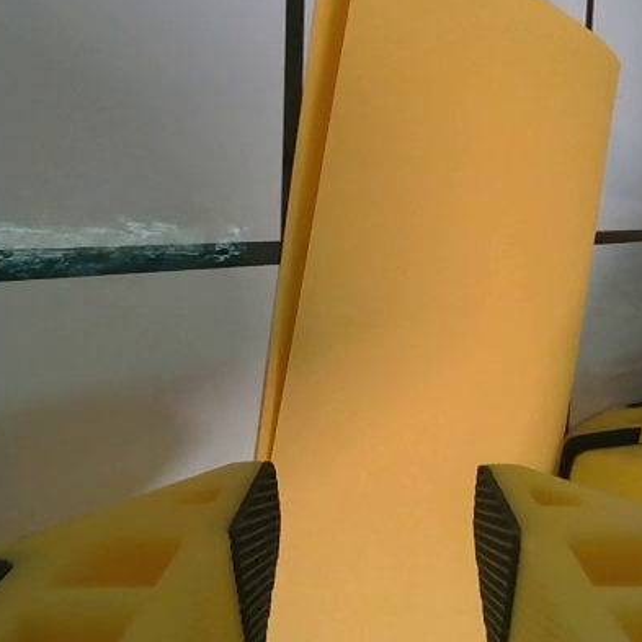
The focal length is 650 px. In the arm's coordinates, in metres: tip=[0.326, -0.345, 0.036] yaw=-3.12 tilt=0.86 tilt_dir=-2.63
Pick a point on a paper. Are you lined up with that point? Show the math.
Paper: pixel (451, 270)
Going straight down, the gripper lands at: (269, 444)
Gap right in the picture ~ 0.049 m
Gap up in the picture ~ 0.027 m
Picture right, in the arm's axes = (cos(yaw), sin(yaw)) = (cos(-3.12), sin(-3.12)) = (-1.000, -0.022)
Picture up, in the arm's axes = (-sin(yaw), cos(yaw)) = (0.022, -1.000)
Move = gap right * picture right + gap up * picture up = 0.049 * (-1.000, -0.022) + 0.027 * (0.022, -1.000) = (-0.048, -0.028) m
New position = tip + move = (0.326, -0.345) + (-0.048, -0.028) = (0.278, -0.373) m
Length of the move = sqrt((-0.048)**2 + (-0.028)**2) = 0.056 m
Lined up (within 0.02 m)? 0.056 >= 0.02, so no
